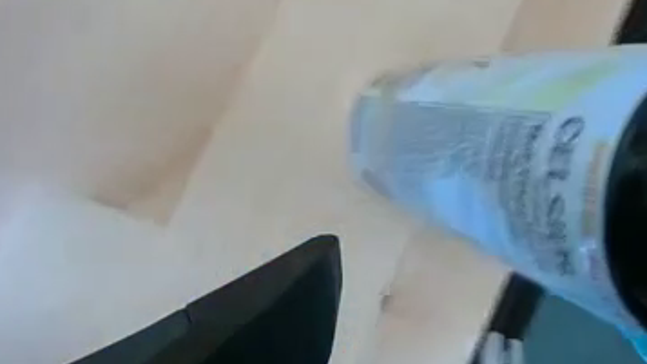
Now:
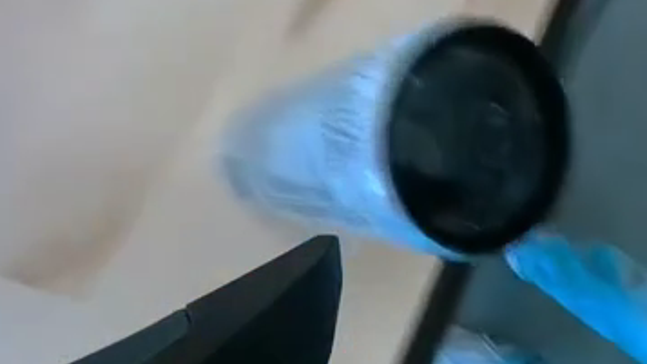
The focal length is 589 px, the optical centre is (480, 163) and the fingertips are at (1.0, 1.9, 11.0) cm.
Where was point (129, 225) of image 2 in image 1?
[201, 150]
